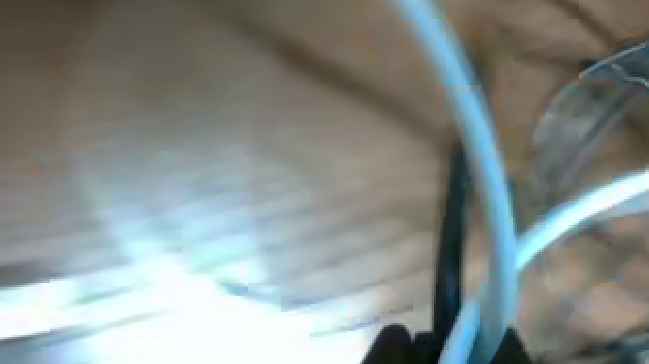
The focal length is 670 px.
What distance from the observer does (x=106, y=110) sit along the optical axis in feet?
0.566

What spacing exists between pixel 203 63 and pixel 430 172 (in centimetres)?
7.0

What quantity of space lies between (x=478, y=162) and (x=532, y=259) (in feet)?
0.129

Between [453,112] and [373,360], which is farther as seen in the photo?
[453,112]

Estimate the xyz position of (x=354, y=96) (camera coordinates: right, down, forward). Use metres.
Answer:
(0.009, -0.024, 0.187)

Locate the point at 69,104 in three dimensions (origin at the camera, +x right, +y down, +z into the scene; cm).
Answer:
(-5.9, -1.9, 17.0)

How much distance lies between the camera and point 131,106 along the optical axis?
0.569 feet

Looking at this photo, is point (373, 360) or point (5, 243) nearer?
point (373, 360)

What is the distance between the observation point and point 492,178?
0.198 meters

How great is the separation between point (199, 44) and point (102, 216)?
0.048 meters

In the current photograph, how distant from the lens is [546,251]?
0.693 feet

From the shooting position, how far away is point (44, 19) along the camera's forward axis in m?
0.166

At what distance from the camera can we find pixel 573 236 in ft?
0.698

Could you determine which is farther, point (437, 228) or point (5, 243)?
point (437, 228)

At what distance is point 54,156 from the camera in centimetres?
17.2

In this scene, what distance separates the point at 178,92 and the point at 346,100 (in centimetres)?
4.3

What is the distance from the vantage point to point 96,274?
178 mm
